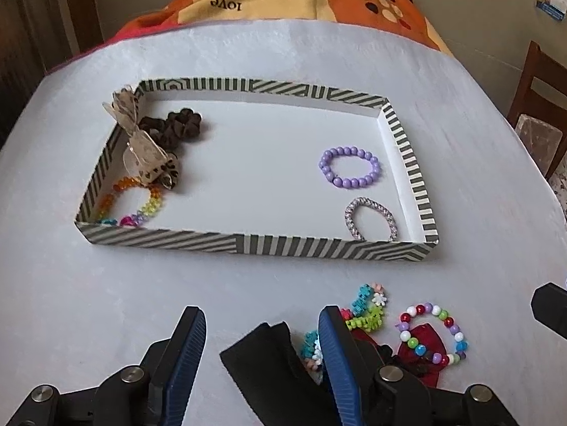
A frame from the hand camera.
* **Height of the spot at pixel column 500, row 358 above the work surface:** 0 mm
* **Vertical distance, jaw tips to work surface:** 116 mm
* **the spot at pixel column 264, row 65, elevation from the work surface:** 28 mm
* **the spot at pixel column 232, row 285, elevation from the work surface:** 0 mm
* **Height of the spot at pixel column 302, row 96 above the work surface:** 16 mm
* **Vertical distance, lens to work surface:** 245 mm
